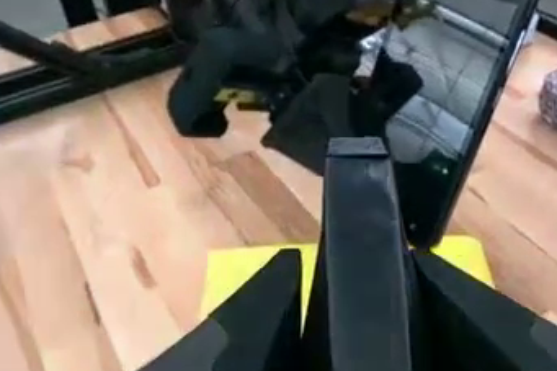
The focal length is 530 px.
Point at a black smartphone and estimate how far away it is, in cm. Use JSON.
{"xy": [445, 53], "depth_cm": 28.3}
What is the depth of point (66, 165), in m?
0.515
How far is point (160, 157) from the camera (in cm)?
51.8
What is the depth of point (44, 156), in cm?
52.8
